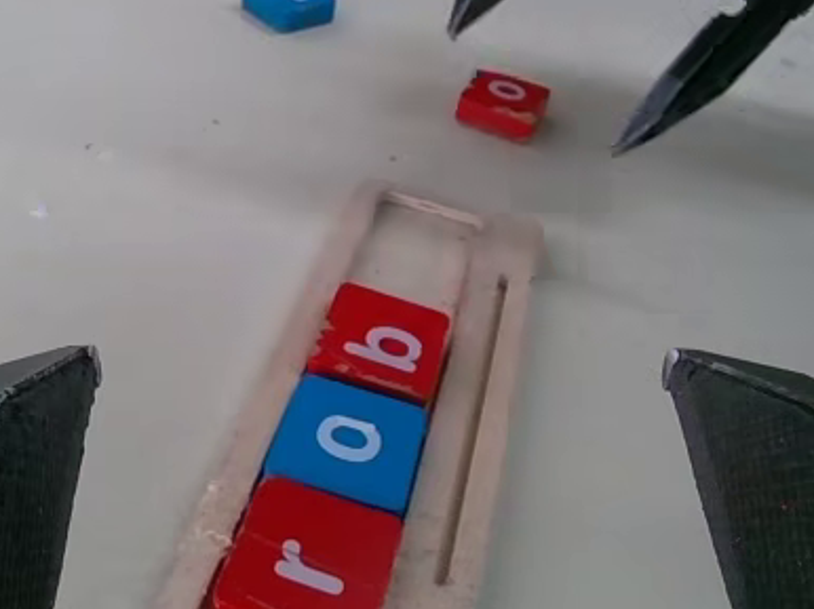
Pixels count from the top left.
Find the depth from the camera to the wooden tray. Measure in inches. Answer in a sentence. Relative to the camera, the wooden tray sits at a depth of 9.7 inches.
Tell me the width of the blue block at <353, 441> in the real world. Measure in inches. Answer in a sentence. Side to side, the width of the blue block at <353, 441> is about 1.2 inches.
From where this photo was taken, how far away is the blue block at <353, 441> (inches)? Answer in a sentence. The estimated depth of the blue block at <353, 441> from the camera is 7.3 inches.
